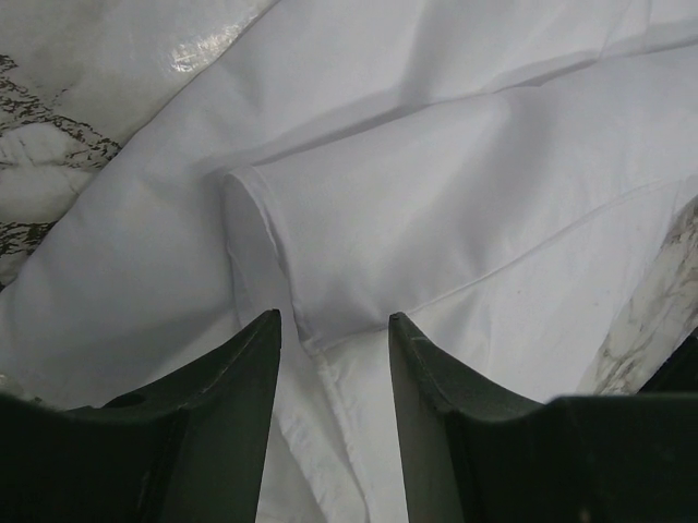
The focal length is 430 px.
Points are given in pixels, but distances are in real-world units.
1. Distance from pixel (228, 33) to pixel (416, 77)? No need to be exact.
About 8 cm.
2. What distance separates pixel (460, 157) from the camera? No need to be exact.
About 17 cm.
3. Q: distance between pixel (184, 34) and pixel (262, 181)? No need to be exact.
About 5 cm.
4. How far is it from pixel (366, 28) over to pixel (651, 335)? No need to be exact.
About 47 cm.
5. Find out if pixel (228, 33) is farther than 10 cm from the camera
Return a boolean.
True
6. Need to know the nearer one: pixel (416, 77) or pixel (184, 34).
Pixel (184, 34).
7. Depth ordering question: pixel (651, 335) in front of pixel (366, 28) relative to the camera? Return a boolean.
False
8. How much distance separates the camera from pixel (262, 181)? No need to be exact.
About 13 cm.
